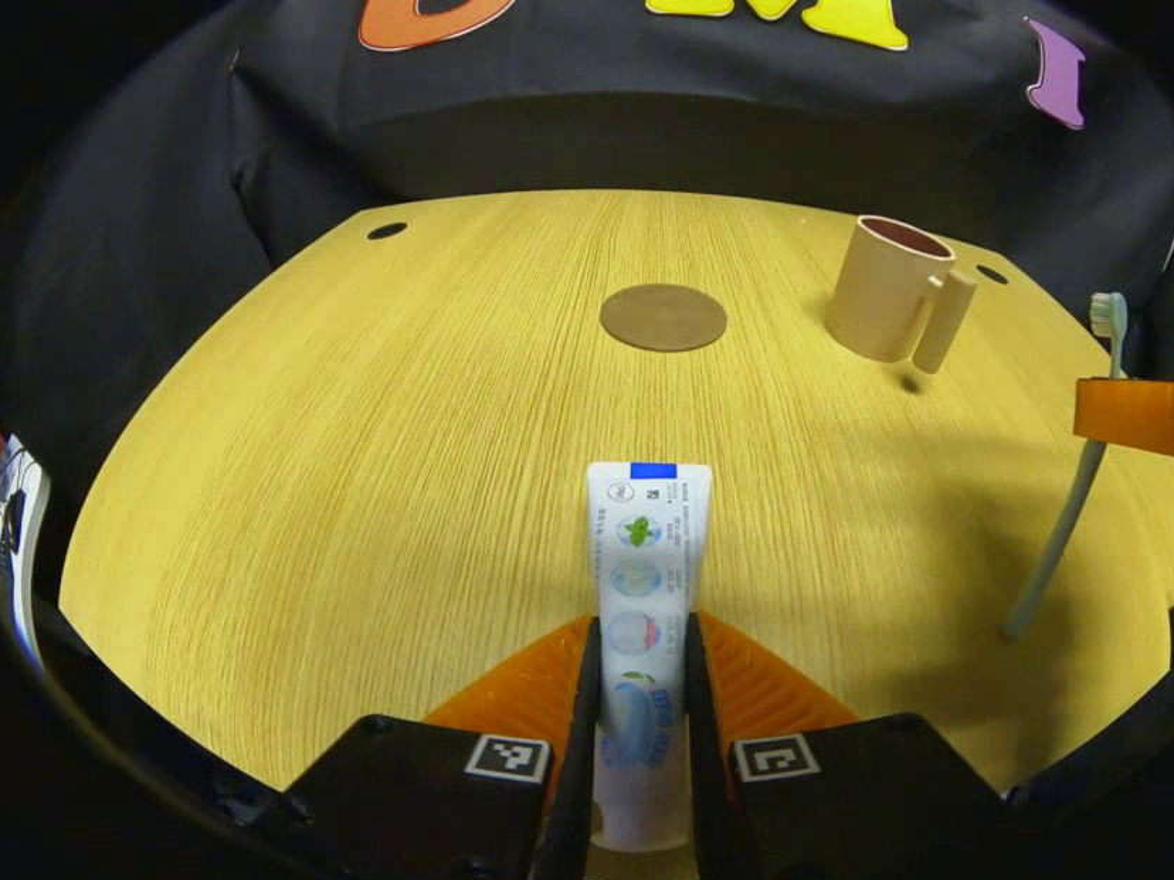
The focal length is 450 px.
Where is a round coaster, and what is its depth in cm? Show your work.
Position in the image: (664, 315)
Edge pixels: (600, 318), (728, 318)
Size in the image = 728 - 600 = 128 px
True size ~ 8.9 cm
Depth = focal length * true size / size in the image = 450 * 8.9 / 128 = 31.3 cm
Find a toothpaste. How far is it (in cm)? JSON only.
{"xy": [647, 587], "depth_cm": 12.8}
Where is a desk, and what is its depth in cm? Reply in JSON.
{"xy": [343, 488], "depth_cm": 19.8}
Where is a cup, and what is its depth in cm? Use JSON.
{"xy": [891, 289], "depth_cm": 24.2}
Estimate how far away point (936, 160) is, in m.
0.430
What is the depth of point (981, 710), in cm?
13.1
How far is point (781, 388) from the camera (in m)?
0.261
